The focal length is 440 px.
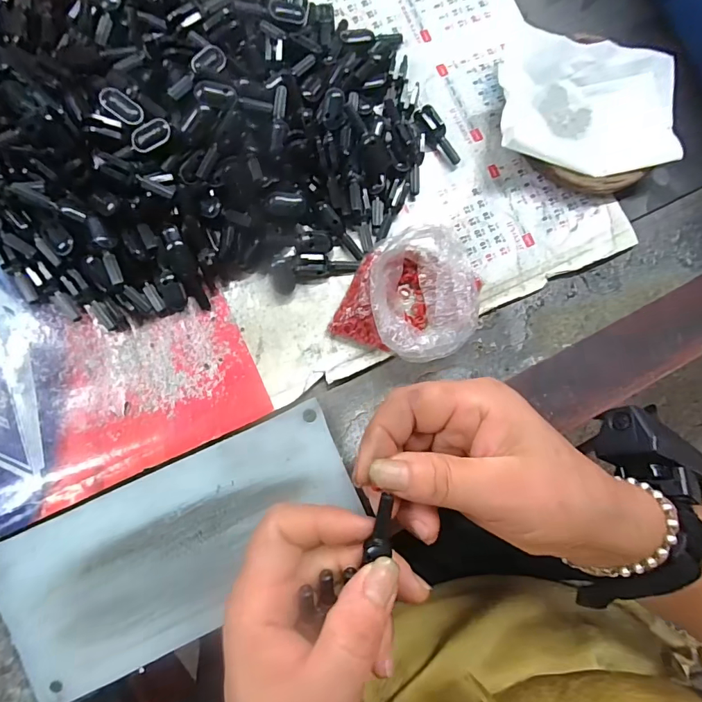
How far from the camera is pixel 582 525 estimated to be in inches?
7.31

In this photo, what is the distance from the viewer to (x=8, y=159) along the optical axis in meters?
0.242

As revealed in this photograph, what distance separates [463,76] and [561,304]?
0.574ft

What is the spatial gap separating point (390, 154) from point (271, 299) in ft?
0.393

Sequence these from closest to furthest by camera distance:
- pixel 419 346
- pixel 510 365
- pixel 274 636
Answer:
pixel 274 636, pixel 419 346, pixel 510 365

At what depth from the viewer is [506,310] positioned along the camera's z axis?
0.297m

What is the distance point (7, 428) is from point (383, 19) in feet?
1.175

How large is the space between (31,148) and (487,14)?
0.313 m

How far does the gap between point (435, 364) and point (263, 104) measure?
7.44 inches

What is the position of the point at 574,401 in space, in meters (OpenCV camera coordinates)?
(0.149, 0.034, 0.294)

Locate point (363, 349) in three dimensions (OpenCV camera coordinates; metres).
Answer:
(0.008, -0.001, 0.277)

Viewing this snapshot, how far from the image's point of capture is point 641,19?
1.090ft

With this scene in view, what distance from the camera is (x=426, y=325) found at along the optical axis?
28.0 cm

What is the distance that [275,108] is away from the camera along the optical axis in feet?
0.851

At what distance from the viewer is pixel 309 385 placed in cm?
26.9

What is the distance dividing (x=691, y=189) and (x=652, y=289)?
0.283 ft

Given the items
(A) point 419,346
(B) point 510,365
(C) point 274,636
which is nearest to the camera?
(C) point 274,636

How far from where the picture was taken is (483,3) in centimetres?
32.0

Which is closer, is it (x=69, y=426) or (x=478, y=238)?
(x=69, y=426)

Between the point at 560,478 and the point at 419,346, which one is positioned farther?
the point at 419,346

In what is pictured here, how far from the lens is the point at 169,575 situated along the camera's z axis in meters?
0.247

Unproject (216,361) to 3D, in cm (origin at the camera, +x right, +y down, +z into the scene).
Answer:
(-8.2, 0.7, 26.9)

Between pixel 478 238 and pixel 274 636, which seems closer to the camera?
pixel 274 636
